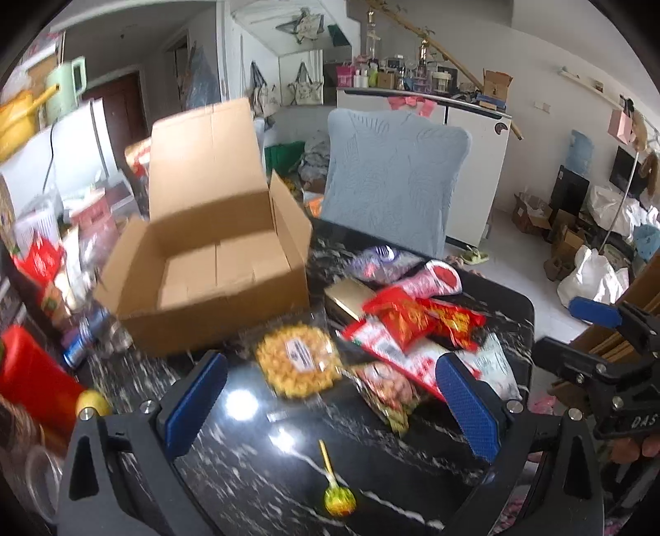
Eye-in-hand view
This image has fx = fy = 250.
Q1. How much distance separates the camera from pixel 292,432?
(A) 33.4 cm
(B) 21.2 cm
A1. B

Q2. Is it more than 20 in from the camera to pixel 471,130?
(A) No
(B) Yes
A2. B

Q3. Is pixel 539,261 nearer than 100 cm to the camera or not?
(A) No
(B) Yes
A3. A

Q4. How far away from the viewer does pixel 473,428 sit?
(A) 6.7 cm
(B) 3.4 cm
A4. A

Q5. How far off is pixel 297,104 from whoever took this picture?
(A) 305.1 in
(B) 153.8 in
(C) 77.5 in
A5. C

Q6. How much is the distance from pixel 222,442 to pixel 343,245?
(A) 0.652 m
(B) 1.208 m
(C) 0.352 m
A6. C

